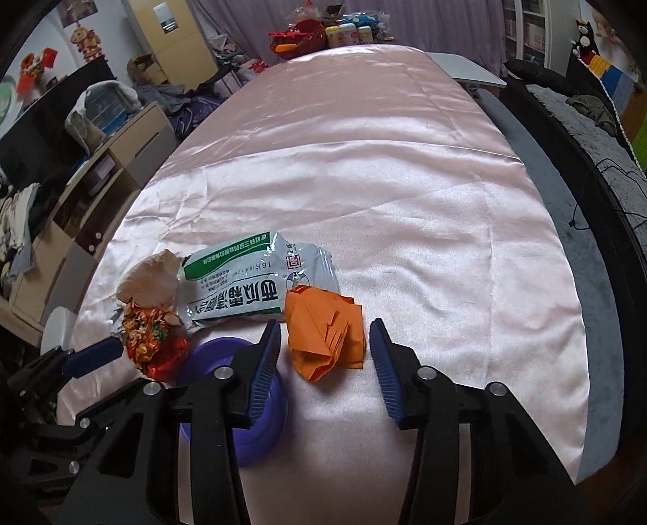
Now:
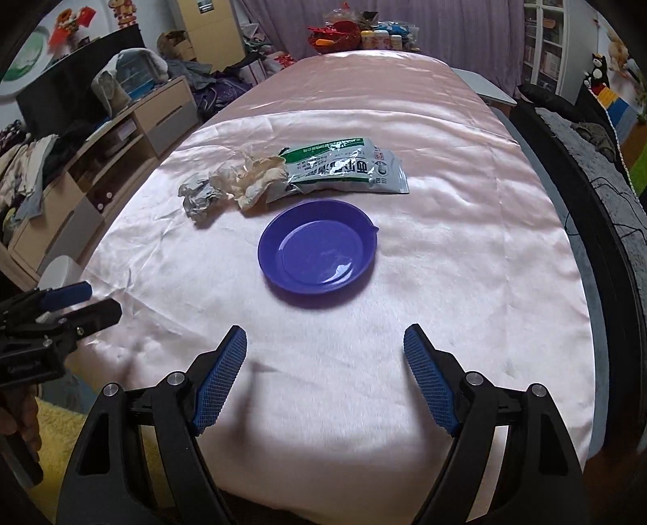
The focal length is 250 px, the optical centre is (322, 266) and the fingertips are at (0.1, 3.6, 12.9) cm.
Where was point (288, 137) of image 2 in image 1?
[221, 202]
